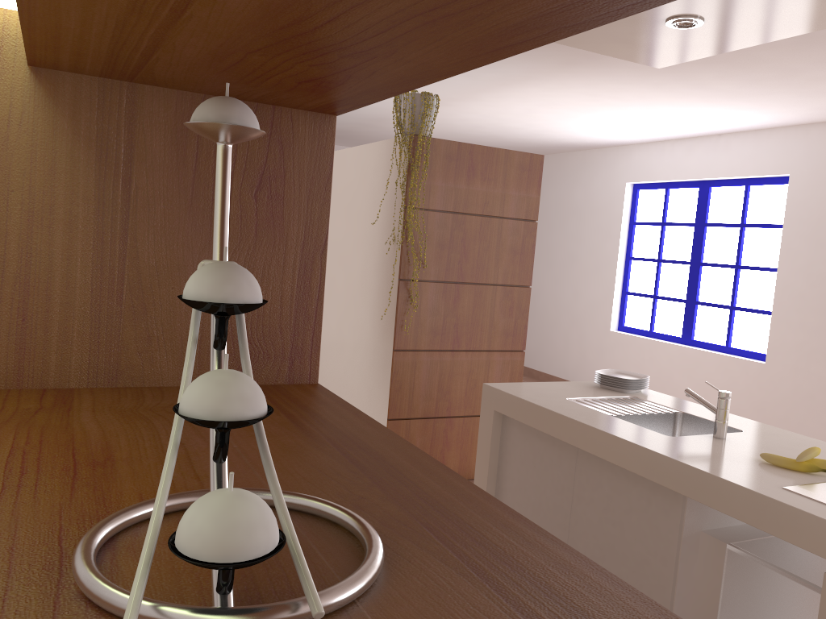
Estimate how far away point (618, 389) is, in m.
3.408
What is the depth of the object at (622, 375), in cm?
341.3
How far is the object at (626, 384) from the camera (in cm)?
341.7
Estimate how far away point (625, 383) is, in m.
3.406
